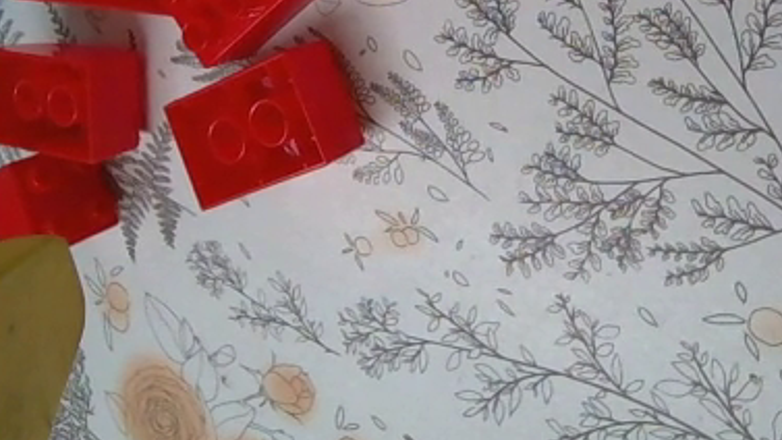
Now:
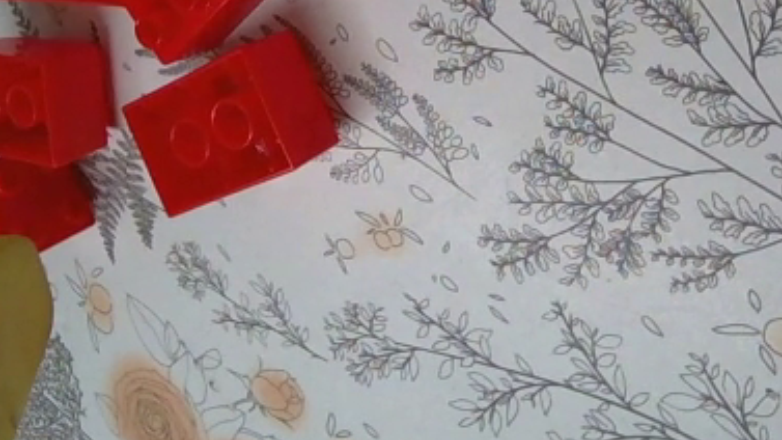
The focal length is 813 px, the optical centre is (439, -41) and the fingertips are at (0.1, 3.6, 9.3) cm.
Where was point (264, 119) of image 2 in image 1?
[300, 118]
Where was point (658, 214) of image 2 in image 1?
[656, 213]
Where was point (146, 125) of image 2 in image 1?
[185, 123]
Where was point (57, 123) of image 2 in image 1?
[96, 122]
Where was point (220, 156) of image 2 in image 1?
[254, 154]
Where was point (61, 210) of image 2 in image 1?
[89, 208]
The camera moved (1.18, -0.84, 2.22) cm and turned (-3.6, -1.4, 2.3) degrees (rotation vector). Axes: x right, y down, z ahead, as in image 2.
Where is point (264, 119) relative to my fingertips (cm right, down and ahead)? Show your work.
In image 1: (300, 118)
Lens distortion: small
With the camera's turn undone = (300, 118) rotated by (3.6, 1.4, -2.3) degrees = (327, 70)
Disparity in x = 327 - 264 = 63 px
Pixels from centre = 327 - 439 = -112 px
Depth = (focal length · move right - pixels from centre · move ahead) / disparity = (813 · 1.18 - (-112) · 2.22) / 63 = (959.34 - (-248.64)) / 63 = 1207.98 / 63 = 19.2 cm
Right of the camera = (x - centre x) · depth / focal length = (264 - 439) · 19.2 / 813 = -4.1 cm
Down from the camera = (y - centre y) · depth / focal length = (119 - (-41)) · 19.2 / 813 = 3.8 cm
From the fingertips = (right, down, depth) - fingertips = (-4.1, 3.8, 19.2) - (0.1, 3.6, 9.3) = (-4.2, 0.2, 9.9) cm
Between the fingers? no
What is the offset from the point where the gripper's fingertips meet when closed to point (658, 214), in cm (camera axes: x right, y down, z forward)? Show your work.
In image 1: (656, 213)
Lens distortion: small
With the camera's turn undone = (656, 213) rotated by (3.6, 1.4, -2.3) degrees = (682, 150)
Disparity in y = 150 - 214 = -64 px
Pixels from centre = 150 - (-41) = 191 px
Depth = (focal length · move down - pixels from centre · move ahead) / disparity = (813 · (-0.84) - 191 · 2.22) / (-64) = (-682.92 - 424.02) / (-64) = -1106.94 / (-64) = 17.3 cm
Right of the camera = (x - centre x) · depth / focal length = (658 - 439) · 17.3 / 813 = 4.7 cm
Down from the camera = (y - centre y) · depth / focal length = (214 - (-41)) · 17.3 / 813 = 5.4 cm
From the fingertips = (right, down, depth) - fingertips = (4.7, 5.4, 17.3) - (0.1, 3.6, 9.3) = (4.6, 1.8, 8.0) cm
Between the fingers? no
